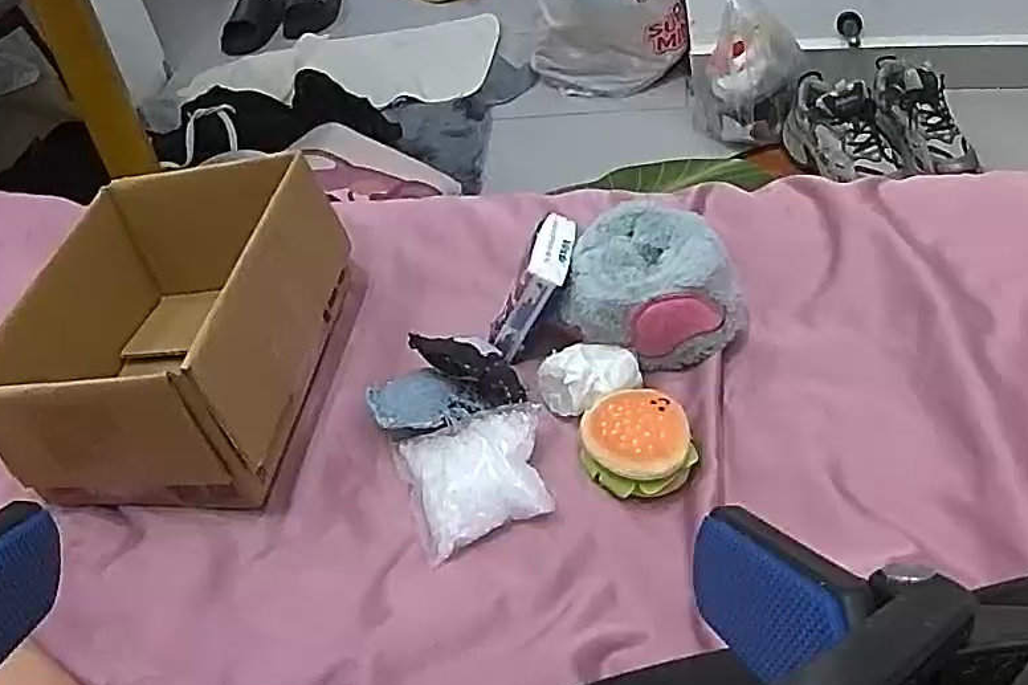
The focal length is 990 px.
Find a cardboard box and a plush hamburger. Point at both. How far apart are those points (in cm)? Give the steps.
Cardboard box: pixel (186, 370), depth ≈ 43.7 cm
Plush hamburger: pixel (635, 436), depth ≈ 43.4 cm
Offset in the image plane ≈ 20.5 cm
Depth offset = 43.7 - 43.4 = 0.3 cm
Straight-line distance = √(offset in the image plane² + depth offset²) = √(20.5² + 0.3²) = 20.5 cm
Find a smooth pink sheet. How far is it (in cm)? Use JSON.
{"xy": [980, 376], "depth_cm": 39.9}
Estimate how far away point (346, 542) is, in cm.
46.4
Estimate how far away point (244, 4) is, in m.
2.120
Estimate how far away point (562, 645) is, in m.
0.378
